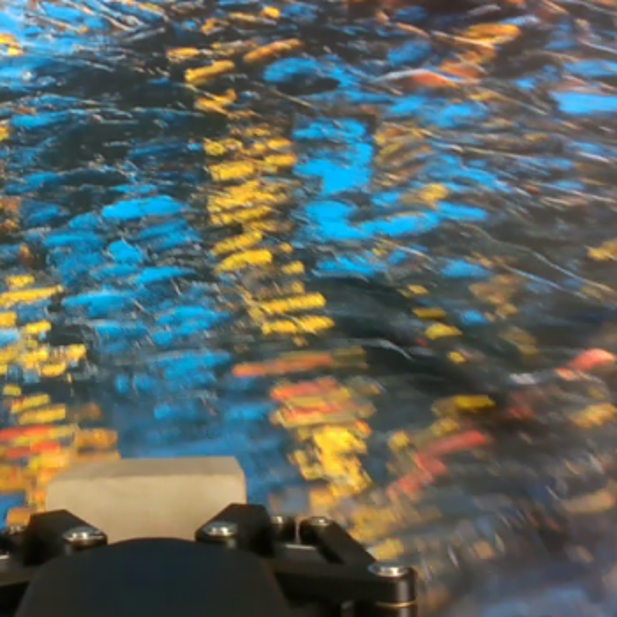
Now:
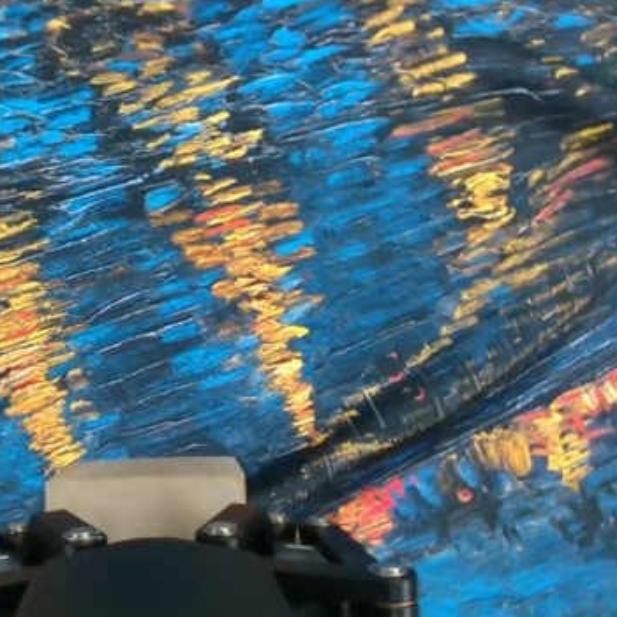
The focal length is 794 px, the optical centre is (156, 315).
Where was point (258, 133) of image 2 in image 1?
[80, 350]
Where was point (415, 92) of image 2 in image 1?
[265, 329]
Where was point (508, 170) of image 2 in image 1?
[366, 431]
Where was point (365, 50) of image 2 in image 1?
[213, 275]
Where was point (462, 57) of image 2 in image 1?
[320, 299]
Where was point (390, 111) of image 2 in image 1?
[234, 346]
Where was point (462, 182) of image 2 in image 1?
[310, 436]
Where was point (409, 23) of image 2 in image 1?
[266, 253]
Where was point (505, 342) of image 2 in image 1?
out of view
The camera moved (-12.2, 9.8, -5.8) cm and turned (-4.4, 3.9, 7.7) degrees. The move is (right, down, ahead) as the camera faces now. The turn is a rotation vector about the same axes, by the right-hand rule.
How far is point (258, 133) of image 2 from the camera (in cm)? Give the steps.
Same point in image 1: (80, 350)
Lens distortion: small
Without the rotation = (80, 350) rotated by (4.4, -3.9, -7.7) degrees = (27, 303)
Parallax in x = 27 - 258 = -231 px
Pixels from centre = 27 - 156 = -129 px
Depth = (focal length * move right - pixels from centre * move ahead) / parallax = (794 * (-12.2) - (-129) * (-5.8)) / (-231) = (-9686.8 - 748.2) / (-231) = -10435 / (-231) = 45.2 cm
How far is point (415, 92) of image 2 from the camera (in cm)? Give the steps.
Same point in image 1: (265, 329)
Lens distortion: small
Without the rotation = (265, 329) rotated by (4.4, -3.9, -7.7) degrees = (207, 257)
Parallax in x = 207 - 415 = -208 px
Pixels from centre = 207 - 156 = 51 px
Depth = (focal length * move right - pixels from centre * move ahead) / parallax = (794 * (-12.2) - 51 * (-5.8)) / (-208) = (-9686.8 - (-295.8)) / (-208) = -9391 / (-208) = 45.1 cm
